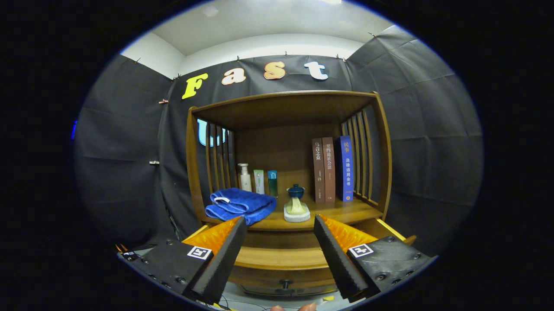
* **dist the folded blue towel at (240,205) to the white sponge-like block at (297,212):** 16.0 cm
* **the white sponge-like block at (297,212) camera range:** 35.9 cm
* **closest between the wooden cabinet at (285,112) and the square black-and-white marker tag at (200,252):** The square black-and-white marker tag
